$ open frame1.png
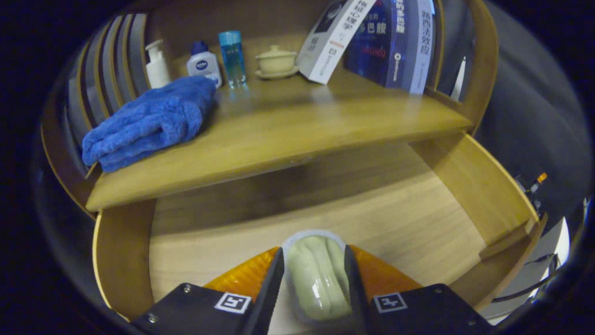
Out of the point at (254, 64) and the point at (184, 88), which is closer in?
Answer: The point at (184, 88).
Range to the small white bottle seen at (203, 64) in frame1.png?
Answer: Approximately 27.9 cm.
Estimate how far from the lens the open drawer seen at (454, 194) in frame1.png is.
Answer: Approximately 22.7 cm.
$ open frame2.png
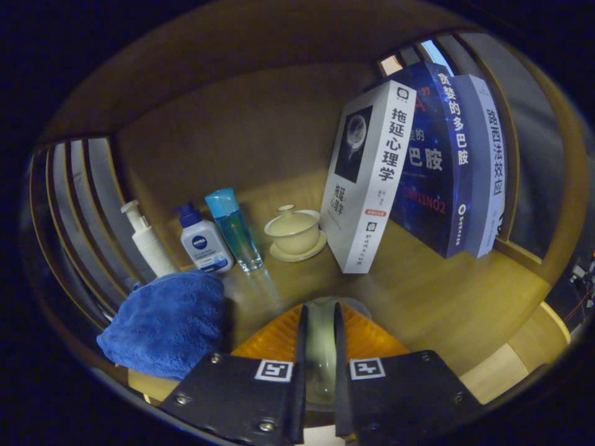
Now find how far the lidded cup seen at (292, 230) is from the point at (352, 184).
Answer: Approximately 9.6 cm.
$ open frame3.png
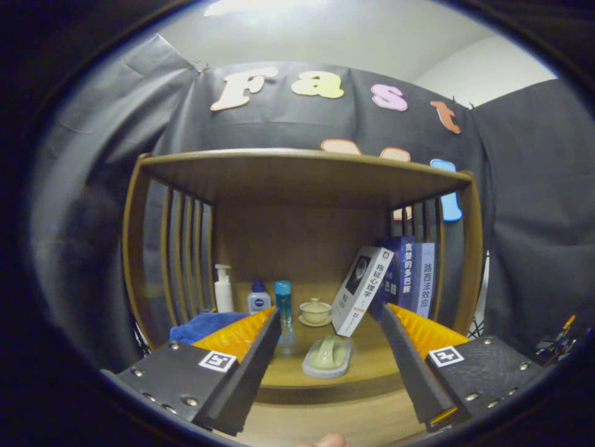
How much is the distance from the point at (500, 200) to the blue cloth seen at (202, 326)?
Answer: Approximately 136.7 cm.
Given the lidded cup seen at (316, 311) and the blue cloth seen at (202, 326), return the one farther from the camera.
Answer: The lidded cup.
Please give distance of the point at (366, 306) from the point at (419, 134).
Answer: Approximately 87.0 cm.
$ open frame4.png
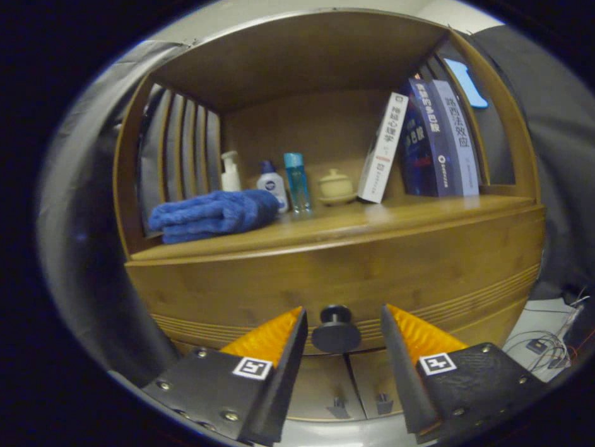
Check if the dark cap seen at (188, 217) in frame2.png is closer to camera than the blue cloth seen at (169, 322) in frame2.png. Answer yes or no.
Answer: No.
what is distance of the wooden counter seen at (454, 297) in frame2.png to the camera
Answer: Approximately 14.1 cm.
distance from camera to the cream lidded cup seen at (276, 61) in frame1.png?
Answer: Approximately 28.6 cm.
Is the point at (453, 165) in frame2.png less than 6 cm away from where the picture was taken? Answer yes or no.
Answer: No.
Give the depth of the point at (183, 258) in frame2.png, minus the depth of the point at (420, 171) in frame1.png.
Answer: 9.0 cm.
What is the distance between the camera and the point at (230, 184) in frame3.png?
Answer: Approximately 36.7 cm.
